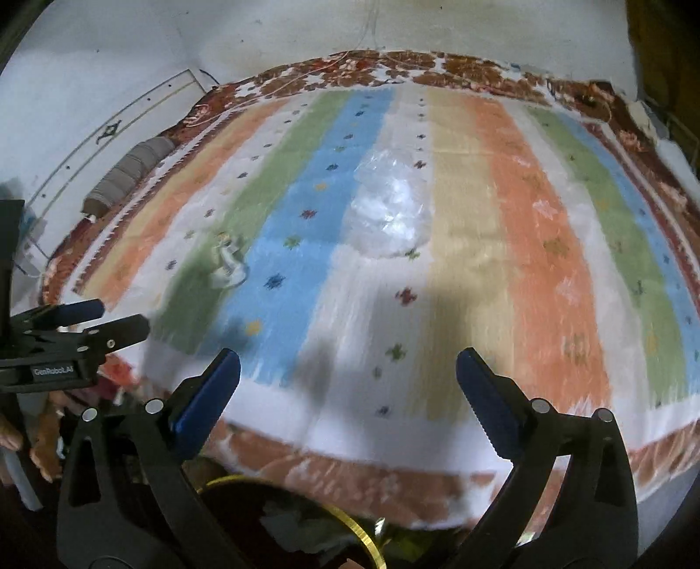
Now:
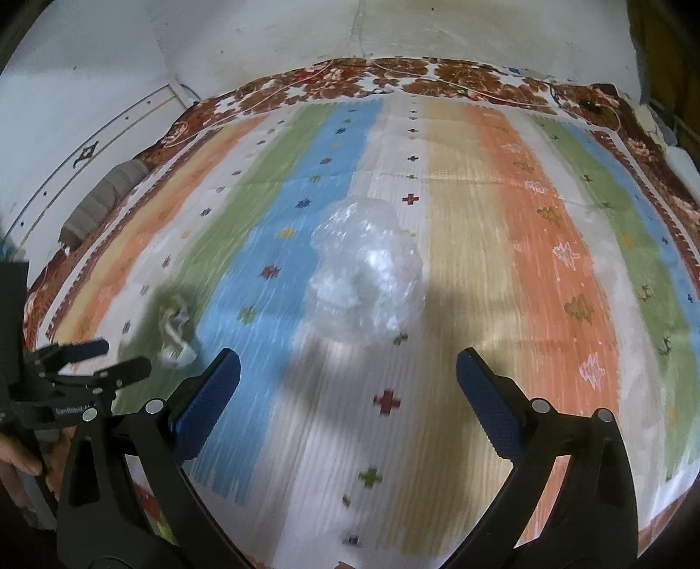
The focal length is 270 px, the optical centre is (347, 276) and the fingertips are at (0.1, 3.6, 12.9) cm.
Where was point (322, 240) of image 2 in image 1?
[360, 174]
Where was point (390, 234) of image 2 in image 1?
[408, 171]
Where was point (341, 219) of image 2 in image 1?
[376, 158]
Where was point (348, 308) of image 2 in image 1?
[378, 222]
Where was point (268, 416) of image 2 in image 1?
[313, 311]
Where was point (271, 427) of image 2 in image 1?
[315, 318]
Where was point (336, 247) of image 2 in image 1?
[371, 177]
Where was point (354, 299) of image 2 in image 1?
[384, 215]
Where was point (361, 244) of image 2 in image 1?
[388, 176]
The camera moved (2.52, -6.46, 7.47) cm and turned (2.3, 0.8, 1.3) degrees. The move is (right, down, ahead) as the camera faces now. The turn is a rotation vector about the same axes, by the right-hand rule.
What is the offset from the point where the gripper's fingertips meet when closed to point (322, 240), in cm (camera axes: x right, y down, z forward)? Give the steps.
Match in image 1: (360, 174)
Lens distortion: too large to triangulate
Depth: about 17.8 cm
Right of the camera = (x - centre x) * depth / focal length = (322 - 347) * 17.8 / 270 = -1.6 cm
Down from the camera = (y - centre y) * depth / focal length = (240 - 276) * 17.8 / 270 = -2.4 cm
From the fingertips = (right, down, depth) - fingertips = (-1.6, -2.4, 17.8) - (0.1, 3.6, 12.9) = (-1.7, -6.0, 4.9) cm
Is that point where the fingertips would close? no
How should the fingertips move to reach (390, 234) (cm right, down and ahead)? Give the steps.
Match in image 1: (408, 171)
Lens distortion: too large to triangulate
Depth: about 16.9 cm
Right of the camera = (x - centre x) * depth / focal length = (390 - 347) * 16.9 / 270 = 2.7 cm
Down from the camera = (y - centre y) * depth / focal length = (234 - 276) * 16.9 / 270 = -2.6 cm
From the fingertips = (right, down, depth) - fingertips = (2.7, -2.6, 16.9) - (0.1, 3.6, 12.9) = (2.6, -6.2, 4.0) cm
Is that point where the fingertips would close? no
